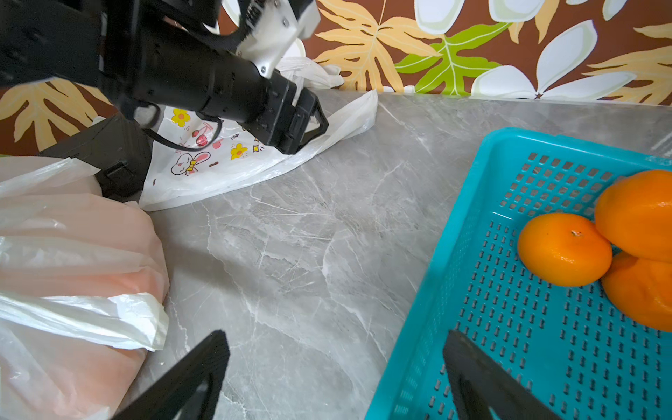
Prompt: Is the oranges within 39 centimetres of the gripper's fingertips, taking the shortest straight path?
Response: yes

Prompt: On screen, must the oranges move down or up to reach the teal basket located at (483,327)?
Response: down

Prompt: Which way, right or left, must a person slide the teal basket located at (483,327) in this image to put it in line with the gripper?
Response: left

